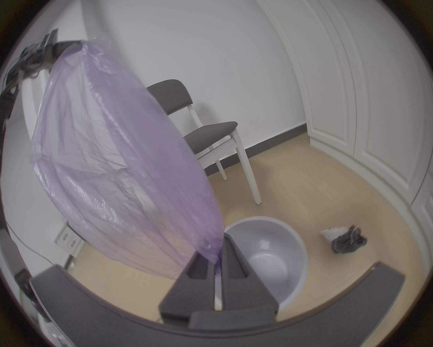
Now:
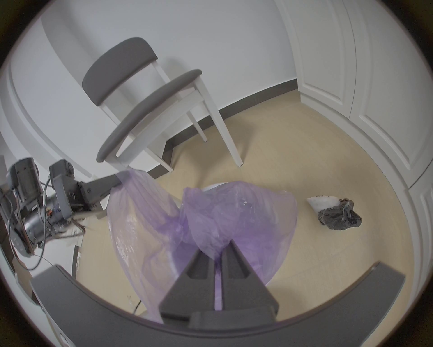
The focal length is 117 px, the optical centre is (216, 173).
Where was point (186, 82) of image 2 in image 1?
[226, 132]
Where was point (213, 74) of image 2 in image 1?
[236, 120]
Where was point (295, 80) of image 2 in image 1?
[305, 125]
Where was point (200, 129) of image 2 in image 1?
[221, 167]
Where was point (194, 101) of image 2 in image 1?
[229, 148]
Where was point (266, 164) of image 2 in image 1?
[283, 203]
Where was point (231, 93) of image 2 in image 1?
[250, 138]
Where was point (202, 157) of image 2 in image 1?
[222, 194]
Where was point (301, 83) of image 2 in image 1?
[311, 129]
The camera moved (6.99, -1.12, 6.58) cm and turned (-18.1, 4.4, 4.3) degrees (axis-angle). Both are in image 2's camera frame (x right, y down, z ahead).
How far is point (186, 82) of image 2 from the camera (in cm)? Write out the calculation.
Same point in image 1: (226, 132)
Lens distortion: too large to triangulate
Estimated depth ≈ 24.6 cm
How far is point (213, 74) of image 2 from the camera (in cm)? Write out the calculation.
Same point in image 1: (236, 120)
Lens distortion: too large to triangulate
Estimated depth ≈ 62.5 cm
